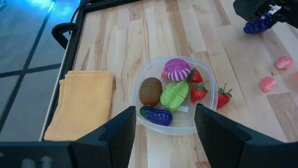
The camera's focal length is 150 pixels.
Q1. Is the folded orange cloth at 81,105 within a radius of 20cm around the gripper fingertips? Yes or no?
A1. No

